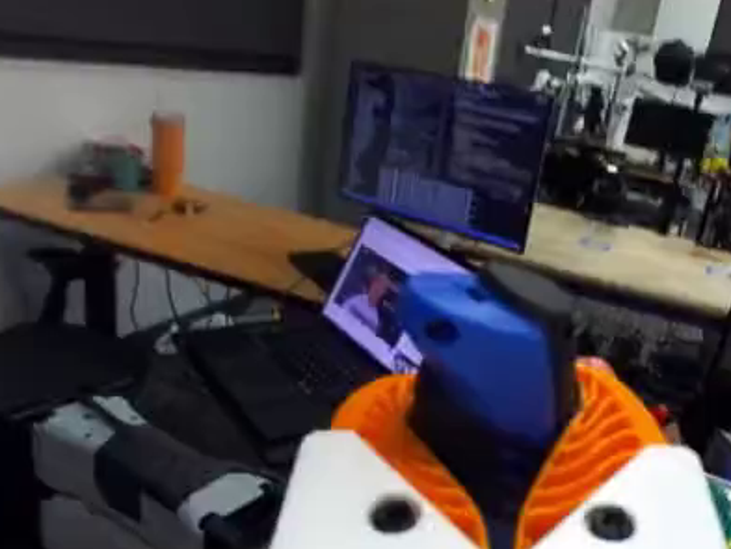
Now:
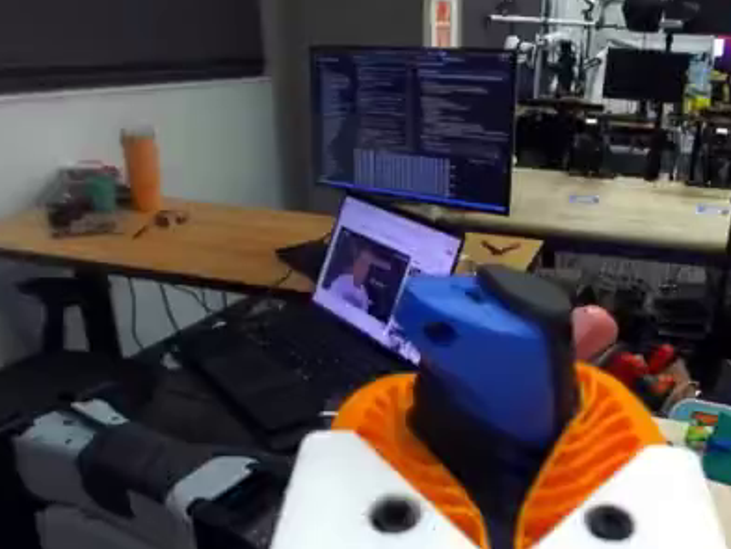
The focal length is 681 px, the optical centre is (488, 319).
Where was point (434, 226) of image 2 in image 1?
[448, 253]
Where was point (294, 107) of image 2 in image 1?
[323, 112]
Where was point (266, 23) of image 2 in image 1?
[308, 27]
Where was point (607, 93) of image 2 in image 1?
[628, 141]
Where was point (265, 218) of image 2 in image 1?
[282, 220]
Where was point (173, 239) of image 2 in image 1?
[189, 227]
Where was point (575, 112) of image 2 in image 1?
[598, 158]
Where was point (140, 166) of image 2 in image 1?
[165, 150]
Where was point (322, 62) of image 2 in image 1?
[362, 77]
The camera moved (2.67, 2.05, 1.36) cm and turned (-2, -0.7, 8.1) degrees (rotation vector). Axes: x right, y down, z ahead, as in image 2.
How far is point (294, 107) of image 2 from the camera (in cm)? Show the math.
Match in image 1: (323, 112)
Lens distortion: small
With the camera's turn undone = (323, 112) rotated by (2, 0.7, -8.1) degrees = (301, 112)
Shift in x = 301 - 294 = 7 px, too small to triangulate
Depth ~ 326.1 cm
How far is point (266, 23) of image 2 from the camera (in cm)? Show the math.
Match in image 1: (308, 27)
Lens distortion: small
With the camera's turn undone = (308, 27) rotated by (2, 0.7, -8.1) degrees = (273, 28)
Shift in x = 273 - 266 = 7 px, too small to triangulate
Depth ~ 310.2 cm
